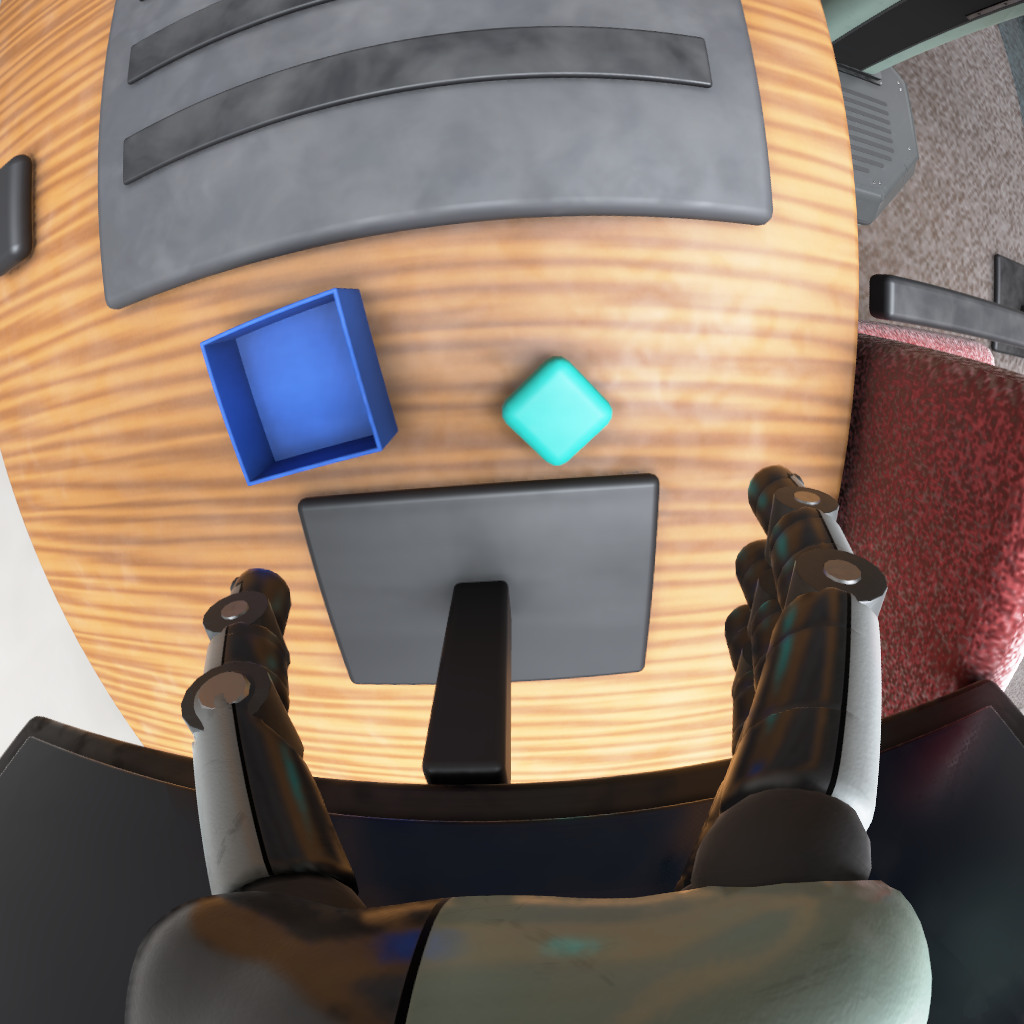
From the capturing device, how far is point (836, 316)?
0.279 m

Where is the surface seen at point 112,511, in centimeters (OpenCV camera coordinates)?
(-37.0, 0.0, 34.5)

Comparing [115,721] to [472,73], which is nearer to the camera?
[472,73]

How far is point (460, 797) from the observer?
0.622 ft

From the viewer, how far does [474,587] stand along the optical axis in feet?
1.114

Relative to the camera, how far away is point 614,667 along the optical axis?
0.386m

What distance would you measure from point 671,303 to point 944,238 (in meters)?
1.396

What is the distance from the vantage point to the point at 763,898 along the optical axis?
0.085ft

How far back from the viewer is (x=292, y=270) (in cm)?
27.2

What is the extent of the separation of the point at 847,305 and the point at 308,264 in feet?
1.243

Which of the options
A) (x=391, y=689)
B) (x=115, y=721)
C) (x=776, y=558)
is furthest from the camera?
(x=115, y=721)

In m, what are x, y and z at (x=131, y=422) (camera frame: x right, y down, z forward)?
(-0.314, -0.074, 0.311)

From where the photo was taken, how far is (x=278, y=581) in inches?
5.16

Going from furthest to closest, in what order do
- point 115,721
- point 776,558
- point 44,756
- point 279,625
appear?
point 115,721
point 44,756
point 279,625
point 776,558

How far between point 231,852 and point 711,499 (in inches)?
13.79

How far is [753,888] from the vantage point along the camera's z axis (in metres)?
0.028

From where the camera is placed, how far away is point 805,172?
236mm

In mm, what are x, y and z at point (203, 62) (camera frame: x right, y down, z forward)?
(-211, -308, 181)

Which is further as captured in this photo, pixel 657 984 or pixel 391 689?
pixel 391 689

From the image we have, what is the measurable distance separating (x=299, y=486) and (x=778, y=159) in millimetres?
416

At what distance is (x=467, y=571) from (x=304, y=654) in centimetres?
18.8

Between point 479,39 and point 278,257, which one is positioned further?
point 278,257

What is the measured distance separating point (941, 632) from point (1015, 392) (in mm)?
162
